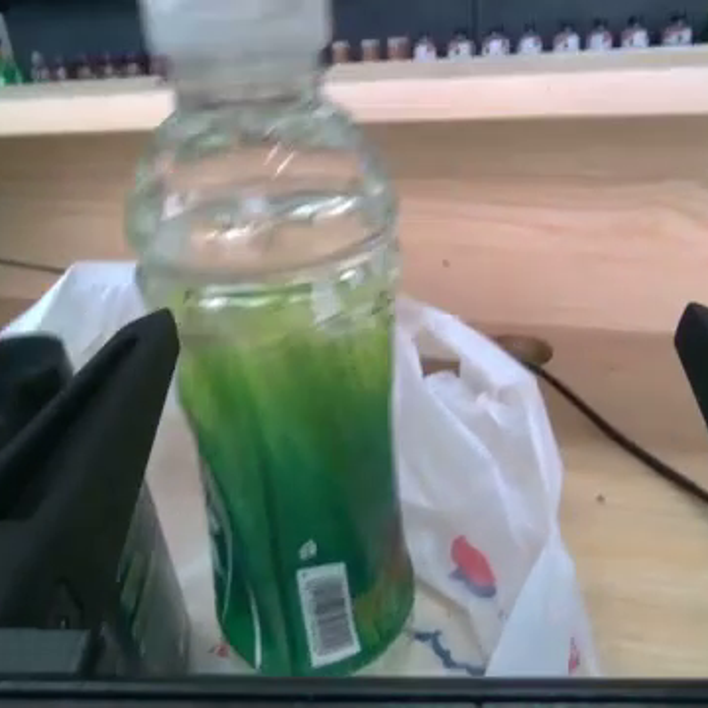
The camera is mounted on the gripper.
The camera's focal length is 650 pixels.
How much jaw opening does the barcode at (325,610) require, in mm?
16mm.
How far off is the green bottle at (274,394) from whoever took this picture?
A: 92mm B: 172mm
B
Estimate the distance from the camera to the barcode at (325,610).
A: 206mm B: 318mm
A
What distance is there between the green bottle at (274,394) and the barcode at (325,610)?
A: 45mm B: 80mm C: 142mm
B
